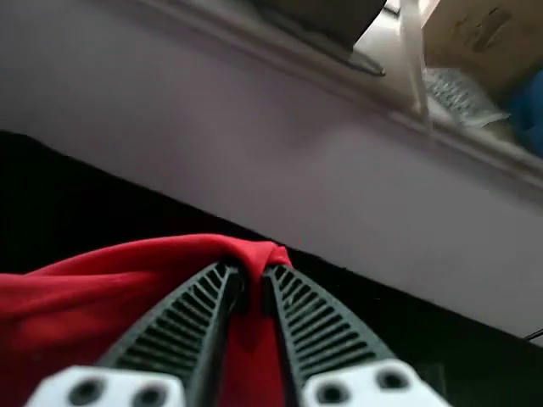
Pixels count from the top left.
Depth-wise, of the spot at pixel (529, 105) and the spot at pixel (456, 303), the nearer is the spot at pixel (529, 105).
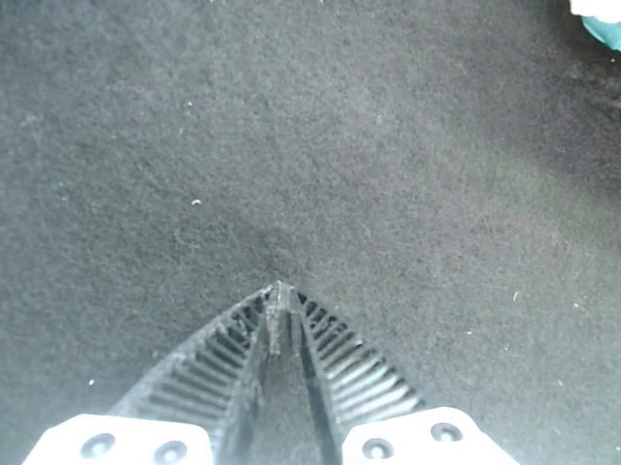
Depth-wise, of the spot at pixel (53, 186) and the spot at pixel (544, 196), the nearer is the spot at pixel (53, 186).
